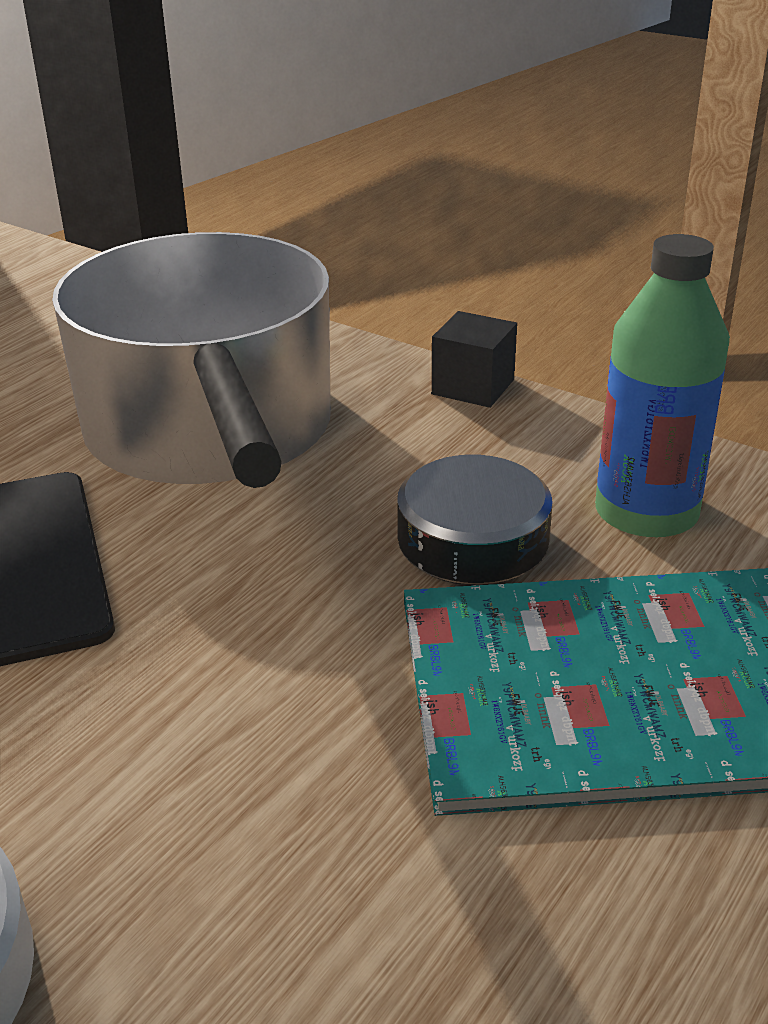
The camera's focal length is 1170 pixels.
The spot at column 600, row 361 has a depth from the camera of 2576 millimetres.
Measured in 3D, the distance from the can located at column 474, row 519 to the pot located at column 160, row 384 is 201 millimetres.
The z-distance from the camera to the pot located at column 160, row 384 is 677 millimetres.
